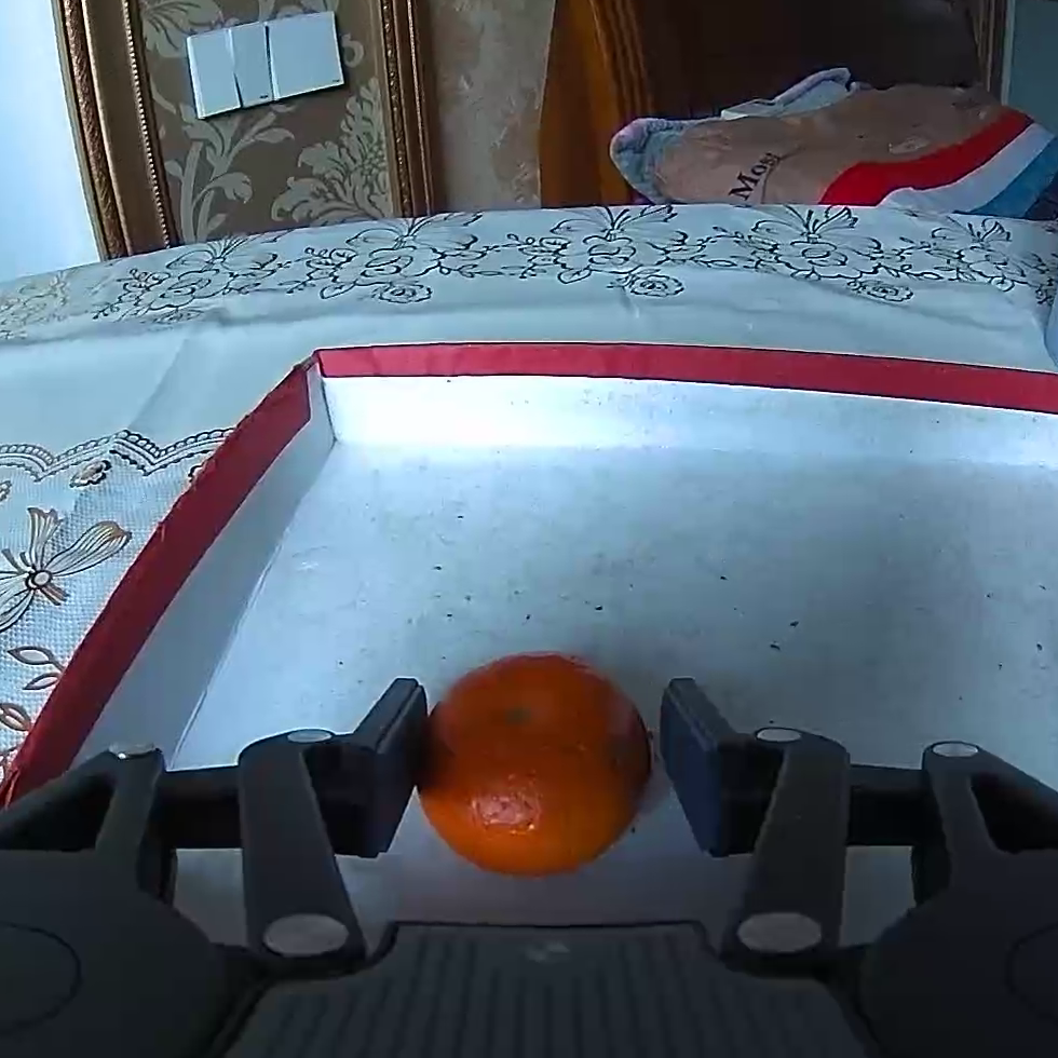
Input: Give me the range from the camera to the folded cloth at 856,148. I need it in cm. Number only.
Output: 99.1
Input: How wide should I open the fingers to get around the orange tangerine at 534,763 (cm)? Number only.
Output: 4.1
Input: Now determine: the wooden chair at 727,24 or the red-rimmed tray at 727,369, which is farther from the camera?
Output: wooden chair
